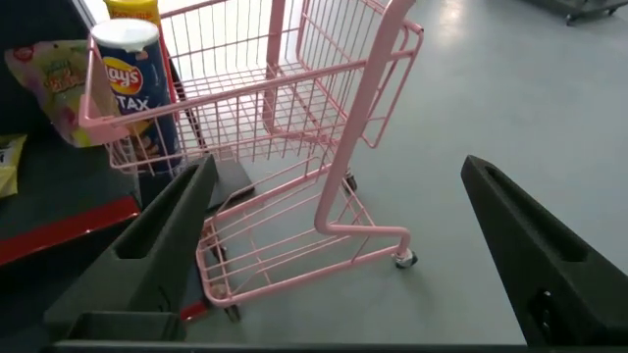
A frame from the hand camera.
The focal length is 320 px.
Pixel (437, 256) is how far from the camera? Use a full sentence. The camera sees pixel (437, 256) at a depth of 113.7 centimetres.
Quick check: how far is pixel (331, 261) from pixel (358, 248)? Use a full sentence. The estimated distance from pixel (358, 248) to pixel (331, 261) is 10.7 centimetres.
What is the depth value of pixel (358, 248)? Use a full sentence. Along the camera's viewing axis, pixel (358, 248) is 111.6 centimetres out.
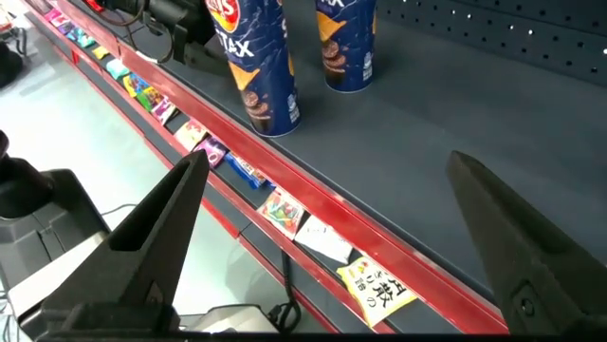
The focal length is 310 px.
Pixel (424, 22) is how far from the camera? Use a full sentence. The camera sees pixel (424, 22) at a depth of 45.1 centimetres.
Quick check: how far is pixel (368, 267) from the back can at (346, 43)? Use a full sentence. The estimated distance from the back can at (346, 43) to pixel (368, 267) is 47.7 centimetres.
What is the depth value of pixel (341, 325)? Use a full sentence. Along the camera's viewing axis, pixel (341, 325) is 99.6 centimetres out.
